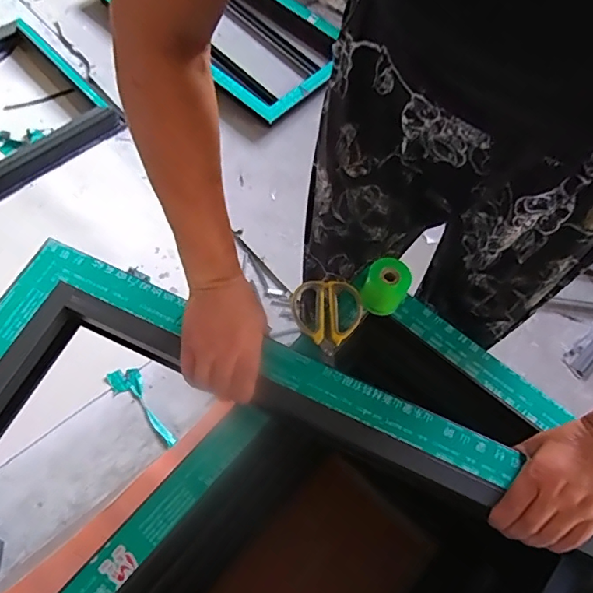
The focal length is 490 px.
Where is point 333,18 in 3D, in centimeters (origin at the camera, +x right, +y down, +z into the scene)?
(14.1, -105.6, 202.8)

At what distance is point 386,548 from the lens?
3.303 feet

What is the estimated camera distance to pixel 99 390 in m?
1.243

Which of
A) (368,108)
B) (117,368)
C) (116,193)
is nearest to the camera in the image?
(368,108)

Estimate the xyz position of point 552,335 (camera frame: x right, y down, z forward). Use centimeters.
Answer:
(72.7, 11.5, 138.9)

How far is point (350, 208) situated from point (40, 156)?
4.305ft

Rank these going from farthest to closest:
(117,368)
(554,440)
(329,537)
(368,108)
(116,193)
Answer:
(116,193)
(117,368)
(329,537)
(368,108)
(554,440)

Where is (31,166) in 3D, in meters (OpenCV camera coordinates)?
(-0.821, -0.395, 1.563)

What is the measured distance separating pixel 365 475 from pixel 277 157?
3.402 feet

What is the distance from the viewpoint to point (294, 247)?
1492 mm

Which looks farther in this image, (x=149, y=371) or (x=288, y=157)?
(x=288, y=157)

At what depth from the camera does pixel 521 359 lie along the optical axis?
4.378 ft

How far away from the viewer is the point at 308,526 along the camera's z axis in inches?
40.53

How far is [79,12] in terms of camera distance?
6.456 ft

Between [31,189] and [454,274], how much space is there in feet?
4.432

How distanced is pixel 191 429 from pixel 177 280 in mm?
449

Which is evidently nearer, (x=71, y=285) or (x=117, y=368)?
(x=71, y=285)

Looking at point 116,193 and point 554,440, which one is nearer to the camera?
point 554,440

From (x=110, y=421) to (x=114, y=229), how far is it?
23.62 inches

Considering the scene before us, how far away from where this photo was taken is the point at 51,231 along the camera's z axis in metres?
1.495

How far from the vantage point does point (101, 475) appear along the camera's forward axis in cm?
114.3

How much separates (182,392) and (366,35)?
3.198 feet

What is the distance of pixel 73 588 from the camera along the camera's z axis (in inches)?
18.36
